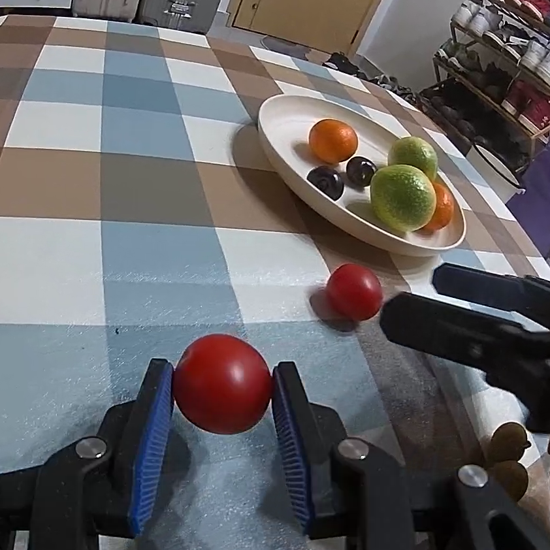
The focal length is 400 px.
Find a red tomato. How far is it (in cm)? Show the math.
Pixel: (220, 385)
Edges: (178, 363), (267, 407)
Apparent size = sqrt((267 - 178)^2 + (407 - 363)^2) = 99 px
True size: about 2.9 cm
Depth = focal length * true size / apparent size = 400 * 2.9 / 99 = 11.7 cm
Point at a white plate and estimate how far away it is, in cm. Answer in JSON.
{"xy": [285, 116], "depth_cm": 33.6}
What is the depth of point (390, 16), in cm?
207.6
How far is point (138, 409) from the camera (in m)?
0.095
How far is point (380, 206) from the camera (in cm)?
27.0
